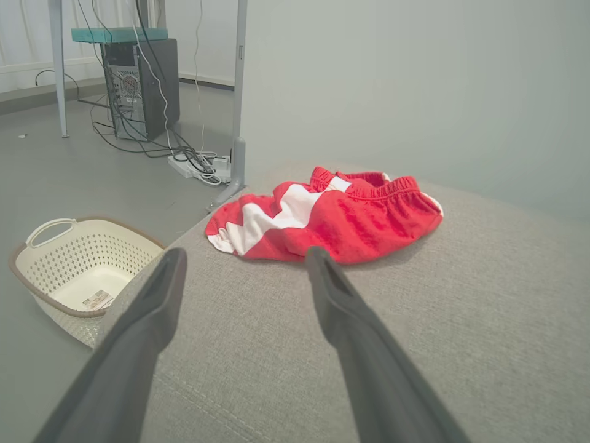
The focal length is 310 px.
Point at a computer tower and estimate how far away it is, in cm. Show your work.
Position in the image: (135, 100)
Edge pixels: (138, 45), (145, 139)
Size in pixels = √((145 - 138)² + (139 - 45)²) = 94 px
True size ≈ 44.5 cm
Depth = focal length · true size / size in pixels = 310 · 44.5 / 94 = 146.8 cm
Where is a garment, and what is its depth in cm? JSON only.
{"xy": [359, 214], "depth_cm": 30.3}
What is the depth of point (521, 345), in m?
0.229
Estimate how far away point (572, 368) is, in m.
0.212
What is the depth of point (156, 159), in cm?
150.2
